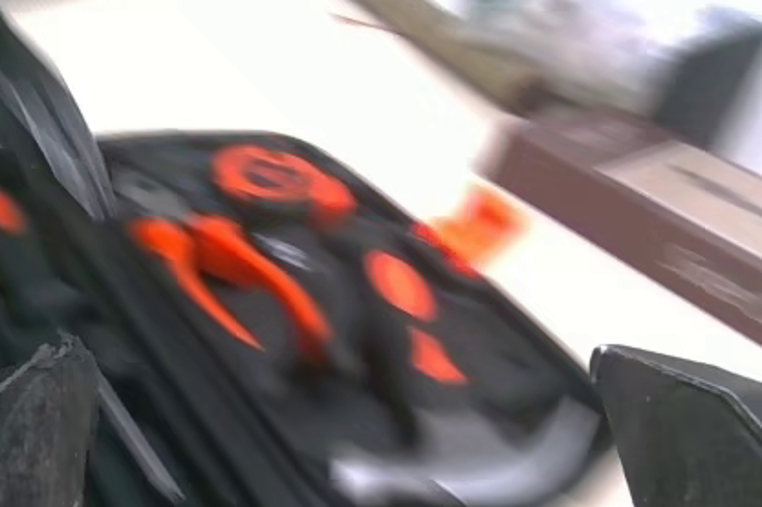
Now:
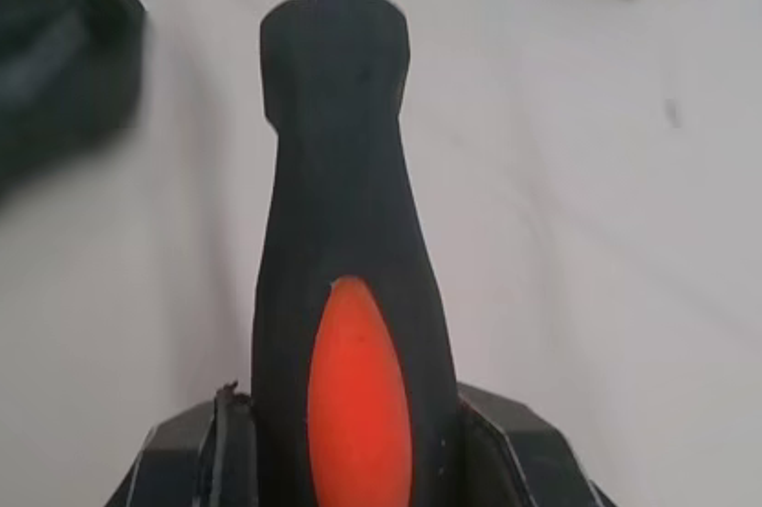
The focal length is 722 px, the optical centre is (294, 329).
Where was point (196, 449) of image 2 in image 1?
on the gripper
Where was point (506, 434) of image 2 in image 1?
on the gripper
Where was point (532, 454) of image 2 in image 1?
on the gripper
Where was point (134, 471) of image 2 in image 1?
on the gripper
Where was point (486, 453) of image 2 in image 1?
on the gripper
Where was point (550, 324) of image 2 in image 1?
out of view
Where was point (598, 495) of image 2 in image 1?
on the gripper
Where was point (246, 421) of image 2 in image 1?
on the gripper
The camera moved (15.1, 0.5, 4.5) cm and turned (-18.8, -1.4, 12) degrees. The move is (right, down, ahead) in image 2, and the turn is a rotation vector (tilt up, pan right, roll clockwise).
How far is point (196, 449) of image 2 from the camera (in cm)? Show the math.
Same point in image 1: it moves with the camera, so can't triangulate
Depth ~ 7.2 cm
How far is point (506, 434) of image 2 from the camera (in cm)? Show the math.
Same point in image 1: it moves with the camera, so can't triangulate
Depth ~ 7.4 cm
